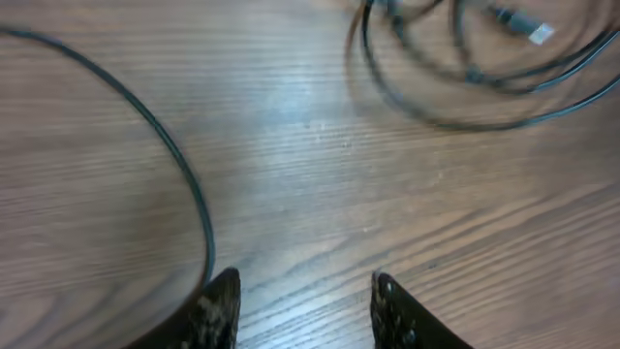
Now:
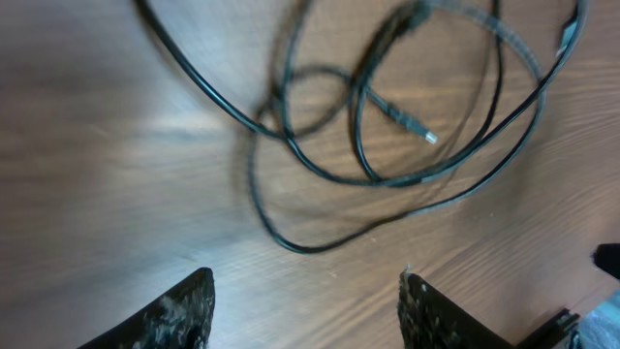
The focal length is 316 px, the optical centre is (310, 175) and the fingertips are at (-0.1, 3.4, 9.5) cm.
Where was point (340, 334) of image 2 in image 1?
[448, 252]
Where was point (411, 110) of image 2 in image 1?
[516, 9]
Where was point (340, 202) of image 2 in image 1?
[439, 99]
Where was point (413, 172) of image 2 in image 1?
[524, 73]
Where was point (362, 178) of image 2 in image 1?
[467, 75]
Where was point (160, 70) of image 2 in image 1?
out of view
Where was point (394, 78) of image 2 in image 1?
out of view
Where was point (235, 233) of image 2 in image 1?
[348, 107]
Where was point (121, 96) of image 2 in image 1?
out of view
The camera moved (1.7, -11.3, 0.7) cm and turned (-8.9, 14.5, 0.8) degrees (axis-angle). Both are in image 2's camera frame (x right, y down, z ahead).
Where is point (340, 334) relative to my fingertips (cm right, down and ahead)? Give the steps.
Same point in image 1: (448, 252)
Lens distortion: small
Corrected for the turn = (448, 252) rotated by (8.9, -14.5, -0.8) degrees = (359, 196)
Parallax in y = 196 - 334 = -138 px
Pixels from centre = 196 - 175 = 21 px
Depth = (focal length * move down - pixels from centre * move ahead) / parallax = (316 * (-11.3) - 21 * 0.7) / (-138) = (-3570.8 - 14.7) / (-138) = -3585.5 / (-138) = 26.0 cm
Right of the camera ~ 2.5 cm
Down from the camera ~ 13.3 cm
From the fingertips = (right, down, depth) - fingertips = (2.5, 13.3, 26.0) - (-0.1, 3.4, 9.5) = (2.6, 9.9, 16.5) cm
Between the fingers? no
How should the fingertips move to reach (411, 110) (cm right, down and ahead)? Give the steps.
Same point in image 1: (516, 9)
Lens distortion: small
Corrected for the turn = (516, 9) rotated by (8.9, -14.5, -0.8) degrees = (427, -36)
Parallax in y = -36 - 110 = -146 px
Pixels from centre = -36 - 175 = -211 px
Depth = (focal length * move down - pixels from centre * move ahead) / parallax = (316 * (-11.3) - (-211) * 0.7) / (-146) = (-3570.8 - (-147.7)) / (-146) = -3423.1 / (-146) = 23.4 cm
Right of the camera = (x - centre x) * depth / focal length = (411 - 310) * 23.4 / 316 = 7.5 cm
Down from the camera = (y - centre y) * depth / focal length = (110 - 175) * 23.4 / 316 = -4.8 cm
From the fingertips = (right, down, depth) - fingertips = (7.5, -4.8, 23.4) - (-0.1, 3.4, 9.5) = (7.6, -8.2, 13.9) cm
Between the fingers? no
